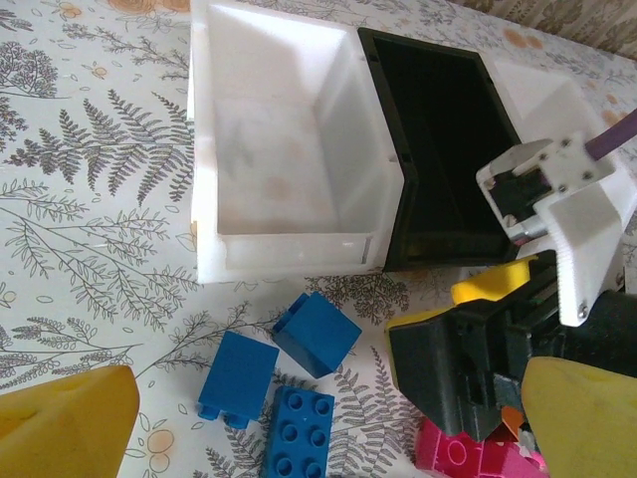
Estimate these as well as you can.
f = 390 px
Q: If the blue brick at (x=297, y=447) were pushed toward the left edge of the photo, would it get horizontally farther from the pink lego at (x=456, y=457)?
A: Yes
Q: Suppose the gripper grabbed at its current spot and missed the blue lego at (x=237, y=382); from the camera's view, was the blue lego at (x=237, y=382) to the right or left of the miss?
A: Left
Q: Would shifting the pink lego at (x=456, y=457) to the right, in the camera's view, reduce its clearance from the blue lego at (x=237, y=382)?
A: No
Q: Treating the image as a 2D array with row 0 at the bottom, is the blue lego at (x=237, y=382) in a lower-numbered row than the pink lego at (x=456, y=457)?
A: No
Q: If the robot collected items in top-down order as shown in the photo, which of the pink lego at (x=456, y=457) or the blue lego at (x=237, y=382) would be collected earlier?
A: The blue lego
